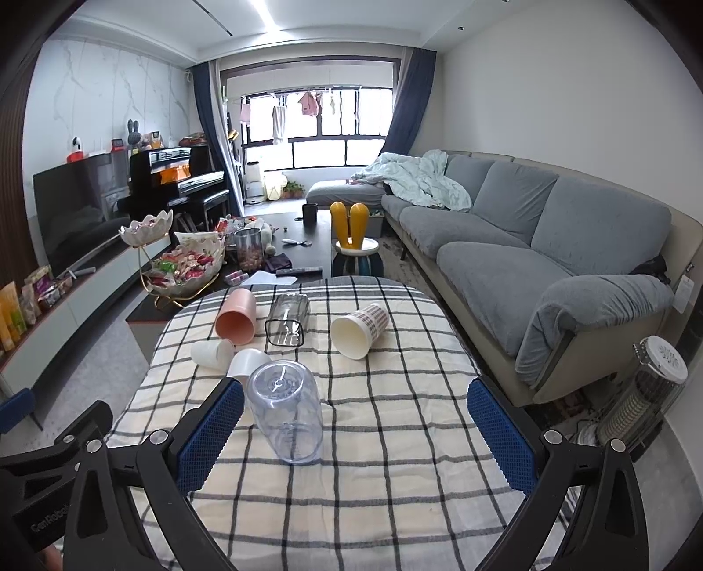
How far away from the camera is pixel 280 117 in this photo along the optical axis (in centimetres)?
347.9

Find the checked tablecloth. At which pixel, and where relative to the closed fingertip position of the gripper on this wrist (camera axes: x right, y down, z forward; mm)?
(387, 439), offset (39, 135, 175)

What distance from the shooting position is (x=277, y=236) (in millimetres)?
1257

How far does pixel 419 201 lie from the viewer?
1841 millimetres

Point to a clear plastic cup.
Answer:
(286,417)

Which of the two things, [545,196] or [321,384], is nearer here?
[321,384]

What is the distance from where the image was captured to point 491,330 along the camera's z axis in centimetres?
79.0

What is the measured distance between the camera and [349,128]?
3.968m

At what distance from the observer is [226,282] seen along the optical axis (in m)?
0.835

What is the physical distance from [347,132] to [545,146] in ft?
11.788

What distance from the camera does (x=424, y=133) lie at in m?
2.898

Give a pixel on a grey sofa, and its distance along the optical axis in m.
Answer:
(549, 246), 1.094 m

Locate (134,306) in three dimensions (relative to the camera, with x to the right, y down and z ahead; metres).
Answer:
(-1.568, 0.030, 1.445)

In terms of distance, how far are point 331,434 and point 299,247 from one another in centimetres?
92.9

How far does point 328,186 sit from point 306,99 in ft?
6.400

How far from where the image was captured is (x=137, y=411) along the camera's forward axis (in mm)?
296

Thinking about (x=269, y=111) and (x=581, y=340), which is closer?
(x=581, y=340)

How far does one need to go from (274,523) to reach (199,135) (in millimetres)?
3779

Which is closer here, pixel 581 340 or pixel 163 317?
pixel 581 340

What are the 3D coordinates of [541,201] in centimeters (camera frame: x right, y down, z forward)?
(107.5, -58.1, 120.9)

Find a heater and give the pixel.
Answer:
(646, 395)
